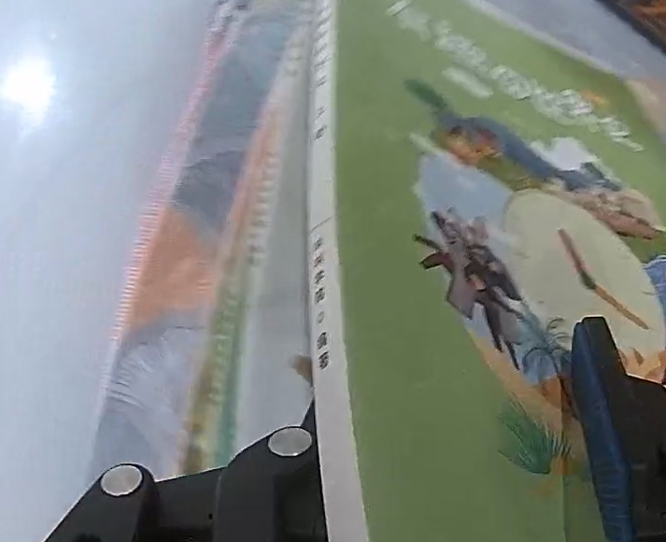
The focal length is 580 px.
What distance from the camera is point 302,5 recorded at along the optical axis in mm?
231

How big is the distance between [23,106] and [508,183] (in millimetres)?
168

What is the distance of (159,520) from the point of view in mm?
77

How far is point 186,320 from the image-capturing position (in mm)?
180

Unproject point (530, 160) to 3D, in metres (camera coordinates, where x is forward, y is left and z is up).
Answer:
(0.160, -0.058, 0.032)

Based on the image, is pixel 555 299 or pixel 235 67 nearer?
pixel 555 299

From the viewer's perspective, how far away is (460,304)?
11.7cm

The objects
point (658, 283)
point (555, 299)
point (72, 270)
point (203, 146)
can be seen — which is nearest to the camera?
point (555, 299)

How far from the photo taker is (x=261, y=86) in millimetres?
212

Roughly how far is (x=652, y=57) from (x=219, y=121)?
1.046ft

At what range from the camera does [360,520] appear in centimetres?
7.8

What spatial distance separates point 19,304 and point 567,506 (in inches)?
6.40

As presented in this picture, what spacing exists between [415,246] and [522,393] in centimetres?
3.8

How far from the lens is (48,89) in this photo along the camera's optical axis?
7.29 inches

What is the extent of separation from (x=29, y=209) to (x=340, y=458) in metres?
0.14

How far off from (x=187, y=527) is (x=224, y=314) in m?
0.11

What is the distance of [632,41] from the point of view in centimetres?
33.8

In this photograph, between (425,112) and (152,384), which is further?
(152,384)

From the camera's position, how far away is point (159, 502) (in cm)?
8.1

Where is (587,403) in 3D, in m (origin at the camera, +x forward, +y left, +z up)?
(0.092, -0.043, -0.024)

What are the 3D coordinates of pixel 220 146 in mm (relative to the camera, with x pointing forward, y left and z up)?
(200, 41, 43)

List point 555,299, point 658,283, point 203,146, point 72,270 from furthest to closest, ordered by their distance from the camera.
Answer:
point 203,146, point 72,270, point 658,283, point 555,299
